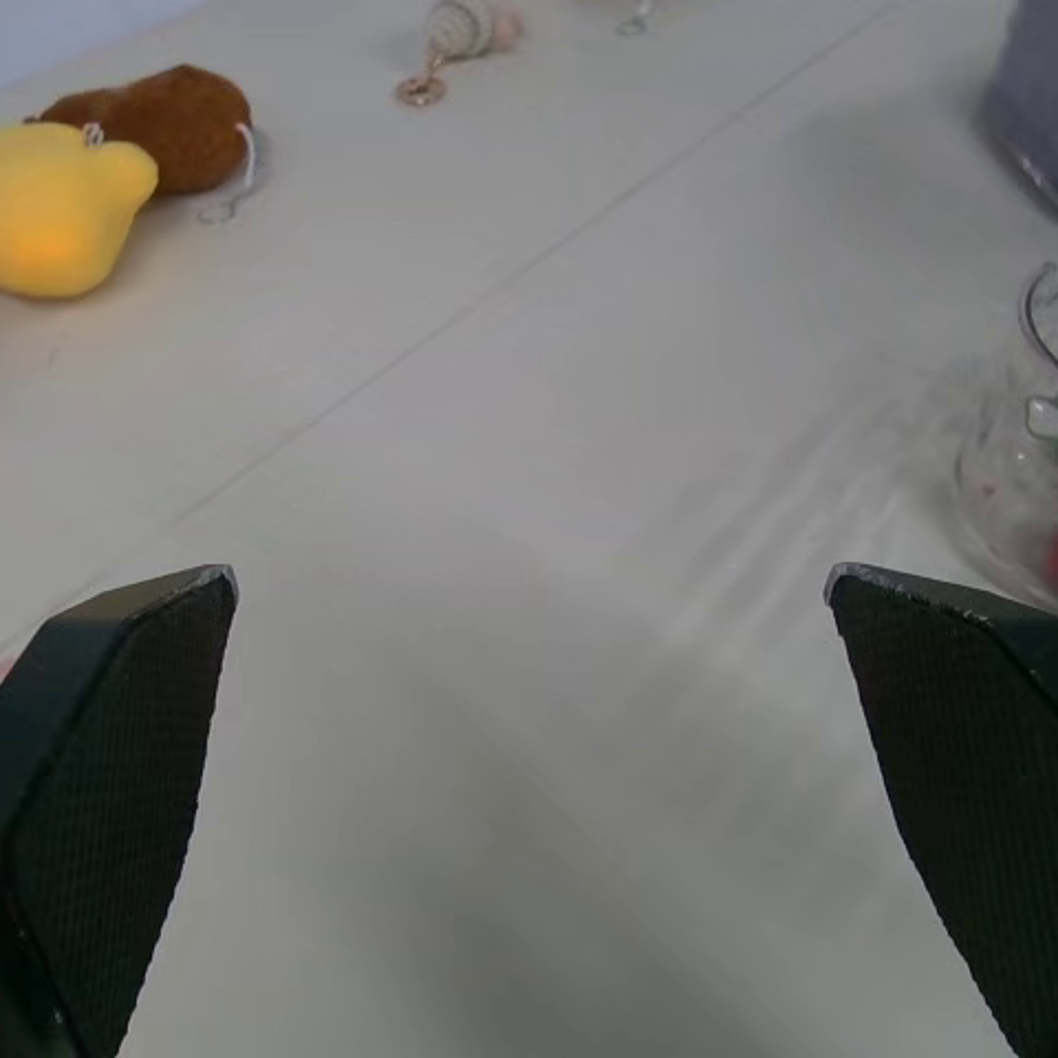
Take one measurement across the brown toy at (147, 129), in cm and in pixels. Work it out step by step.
Physical size ≈ 5.7 cm
Opposite edges: (135, 82), (165, 192)
Size in pixels = √((165 - 135)² + (192 - 82)²) = 114 px
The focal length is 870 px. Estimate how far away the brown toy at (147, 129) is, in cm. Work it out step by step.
Depth = focal length × physical size / size in pixels = 870 × 5.7 / 114 = 43.5 cm
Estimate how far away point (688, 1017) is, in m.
0.180
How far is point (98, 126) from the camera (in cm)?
40.3
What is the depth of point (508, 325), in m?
0.342
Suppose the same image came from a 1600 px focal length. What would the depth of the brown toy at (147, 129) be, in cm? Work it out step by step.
Depth = focal length × physical size / size in pixels = 1600 × 5.7 / 114 = 80.0 cm
